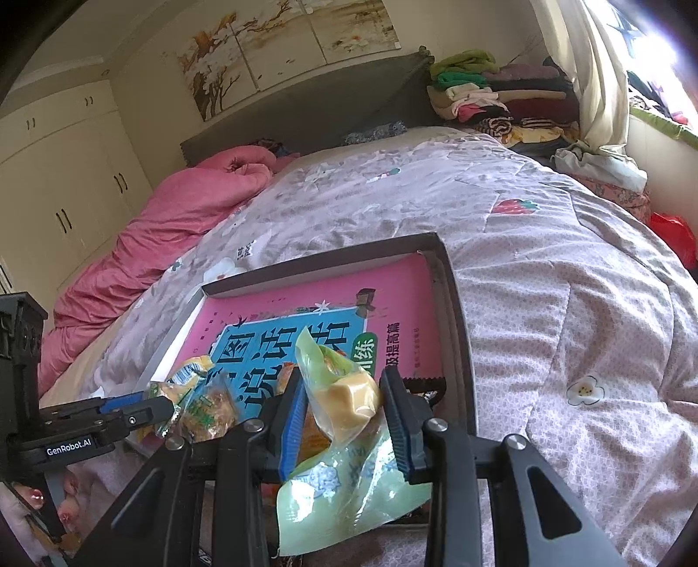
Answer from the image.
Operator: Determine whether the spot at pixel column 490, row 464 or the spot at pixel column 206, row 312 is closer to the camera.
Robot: The nearer one is the spot at pixel column 490, row 464.
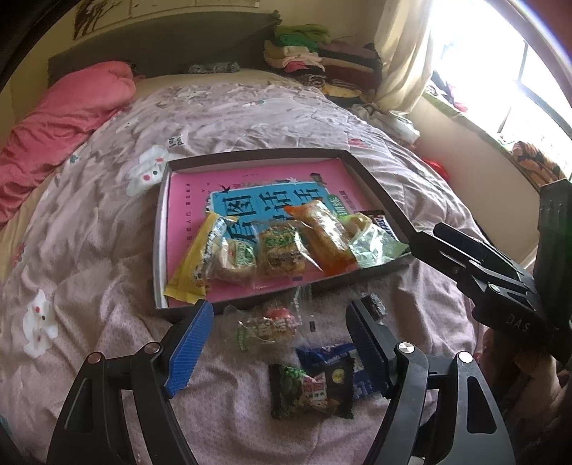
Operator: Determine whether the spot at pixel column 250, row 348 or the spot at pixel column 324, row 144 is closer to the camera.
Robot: The nearer one is the spot at pixel column 250, row 348.
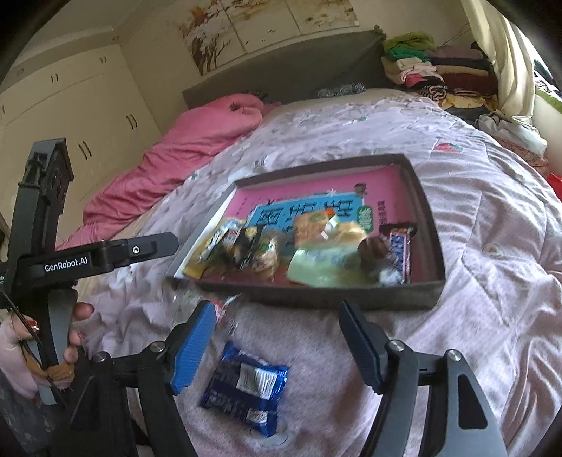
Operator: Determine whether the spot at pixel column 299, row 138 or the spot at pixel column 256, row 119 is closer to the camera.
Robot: The nearer one is the spot at pixel column 299, row 138.
